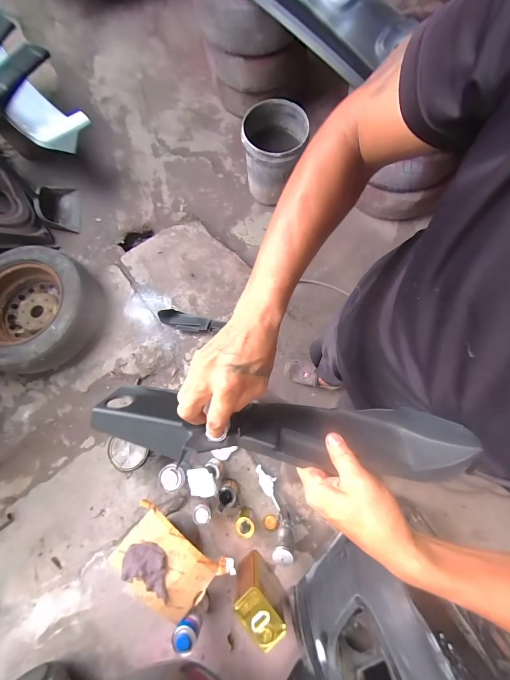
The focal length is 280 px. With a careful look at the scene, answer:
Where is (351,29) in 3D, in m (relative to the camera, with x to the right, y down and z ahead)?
(0.323, -1.037, 0.945)

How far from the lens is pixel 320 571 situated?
1082 millimetres

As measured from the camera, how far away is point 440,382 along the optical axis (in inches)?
11.18

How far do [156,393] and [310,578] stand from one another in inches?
44.06

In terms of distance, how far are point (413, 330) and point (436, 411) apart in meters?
0.089

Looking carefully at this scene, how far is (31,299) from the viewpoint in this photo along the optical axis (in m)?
1.393

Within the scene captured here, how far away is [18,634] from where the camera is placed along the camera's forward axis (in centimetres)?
109.9

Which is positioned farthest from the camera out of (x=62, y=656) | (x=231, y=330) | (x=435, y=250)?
(x=62, y=656)

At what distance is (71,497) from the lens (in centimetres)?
120.8

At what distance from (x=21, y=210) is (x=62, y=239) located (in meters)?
0.206

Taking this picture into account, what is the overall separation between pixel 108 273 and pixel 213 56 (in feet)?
4.171

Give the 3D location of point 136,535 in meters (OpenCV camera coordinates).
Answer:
(-0.411, 0.675, 0.979)

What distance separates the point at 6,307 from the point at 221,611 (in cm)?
163.1

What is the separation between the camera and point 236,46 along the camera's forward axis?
4.132ft

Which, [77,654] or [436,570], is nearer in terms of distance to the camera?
[436,570]

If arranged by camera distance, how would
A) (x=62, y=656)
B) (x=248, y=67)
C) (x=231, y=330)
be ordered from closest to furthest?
1. (x=231, y=330)
2. (x=62, y=656)
3. (x=248, y=67)

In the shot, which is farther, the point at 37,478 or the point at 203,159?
the point at 203,159

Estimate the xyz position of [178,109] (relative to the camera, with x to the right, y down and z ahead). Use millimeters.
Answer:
(-453, -1365, 1678)

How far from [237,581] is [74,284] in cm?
141.5

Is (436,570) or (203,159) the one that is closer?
(436,570)

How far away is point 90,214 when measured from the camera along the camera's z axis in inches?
62.64

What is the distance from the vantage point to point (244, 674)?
1.051 m

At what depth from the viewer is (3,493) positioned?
1.218 m
